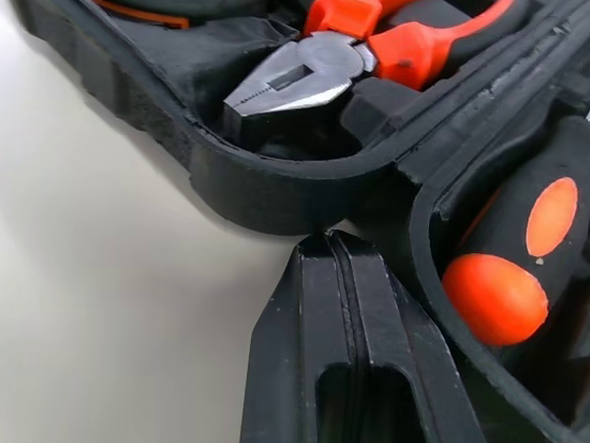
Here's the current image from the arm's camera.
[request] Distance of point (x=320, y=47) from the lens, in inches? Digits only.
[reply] 4.1
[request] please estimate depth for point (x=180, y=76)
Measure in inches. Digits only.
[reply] 3.6
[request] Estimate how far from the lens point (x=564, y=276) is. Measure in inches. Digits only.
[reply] 3.5
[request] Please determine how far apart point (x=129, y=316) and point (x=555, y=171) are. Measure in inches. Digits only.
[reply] 4.1
